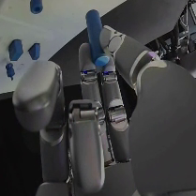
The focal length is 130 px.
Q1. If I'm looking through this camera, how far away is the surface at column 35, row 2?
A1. Estimated at 4.3in.

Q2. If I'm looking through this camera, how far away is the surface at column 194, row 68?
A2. Estimated at 45.5in.

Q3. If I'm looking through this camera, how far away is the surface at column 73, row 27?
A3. Estimated at 8.7in.

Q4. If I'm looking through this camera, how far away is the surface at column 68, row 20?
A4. Estimated at 7.6in.

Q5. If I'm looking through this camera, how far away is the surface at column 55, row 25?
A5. Estimated at 7.5in.

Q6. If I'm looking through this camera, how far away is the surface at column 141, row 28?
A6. Estimated at 14.8in.

